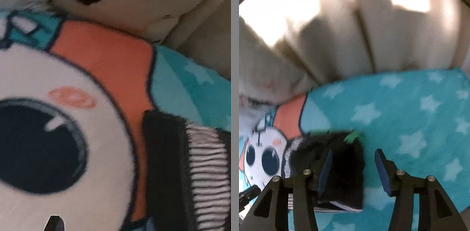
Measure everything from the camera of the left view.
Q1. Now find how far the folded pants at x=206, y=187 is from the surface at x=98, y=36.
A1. 22.4 cm

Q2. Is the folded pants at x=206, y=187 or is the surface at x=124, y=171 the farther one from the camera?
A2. the surface at x=124, y=171

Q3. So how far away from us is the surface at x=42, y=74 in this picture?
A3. 22.8 cm

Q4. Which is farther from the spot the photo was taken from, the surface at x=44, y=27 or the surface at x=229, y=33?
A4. the surface at x=229, y=33

